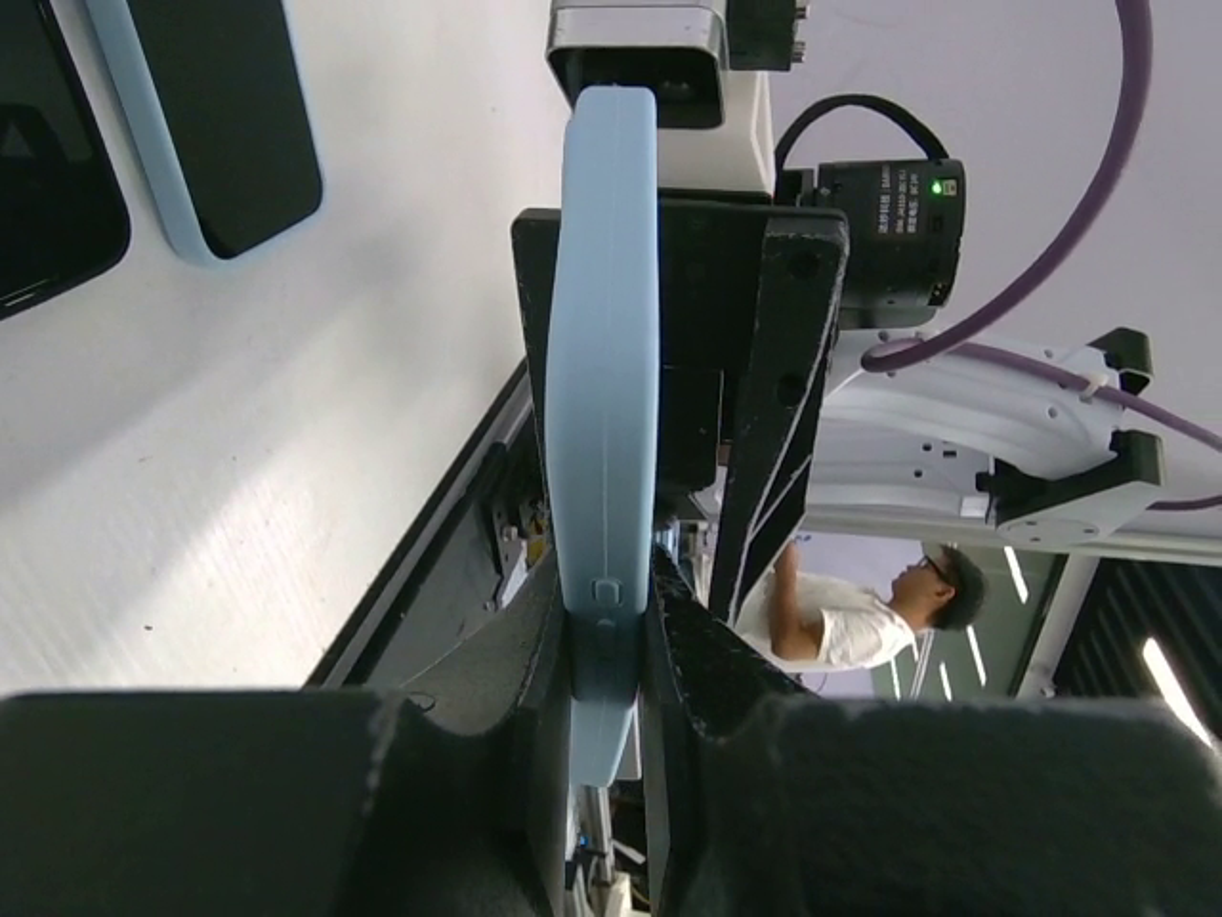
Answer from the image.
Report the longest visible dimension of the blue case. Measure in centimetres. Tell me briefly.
About 10.9 cm.
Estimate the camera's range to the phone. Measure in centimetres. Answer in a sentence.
It's 18.4 cm away.
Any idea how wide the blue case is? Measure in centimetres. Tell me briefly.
Just about 1.3 cm.
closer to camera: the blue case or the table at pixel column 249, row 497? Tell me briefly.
The blue case, I think.
